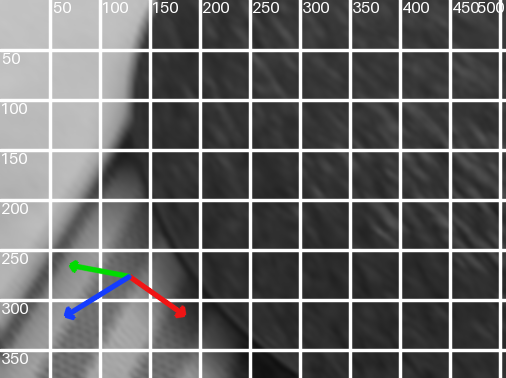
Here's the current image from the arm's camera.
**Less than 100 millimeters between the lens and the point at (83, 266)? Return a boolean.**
False

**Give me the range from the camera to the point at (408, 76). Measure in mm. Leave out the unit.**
244

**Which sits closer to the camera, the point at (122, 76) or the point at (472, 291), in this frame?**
point at (472, 291)

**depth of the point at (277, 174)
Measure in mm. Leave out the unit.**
217

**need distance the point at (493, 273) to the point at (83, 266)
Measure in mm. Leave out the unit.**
112

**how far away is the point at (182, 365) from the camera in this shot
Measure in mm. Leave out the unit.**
202

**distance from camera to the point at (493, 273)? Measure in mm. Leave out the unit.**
210

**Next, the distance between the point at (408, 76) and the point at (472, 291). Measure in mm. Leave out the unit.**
73

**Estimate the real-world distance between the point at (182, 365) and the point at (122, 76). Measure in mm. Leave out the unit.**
99

